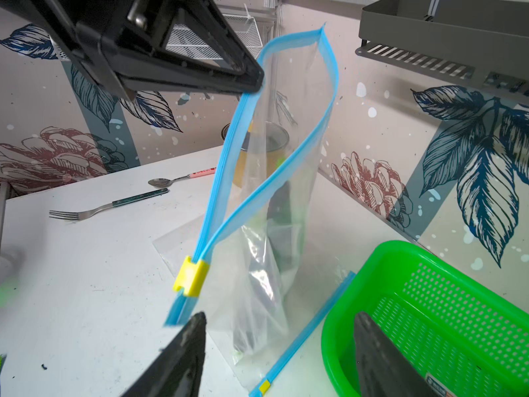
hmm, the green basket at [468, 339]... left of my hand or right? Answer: Right
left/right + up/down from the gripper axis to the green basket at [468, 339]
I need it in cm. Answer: 30.4 cm to the right, 26.9 cm down
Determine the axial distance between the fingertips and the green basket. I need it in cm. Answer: Approximately 16.6 cm
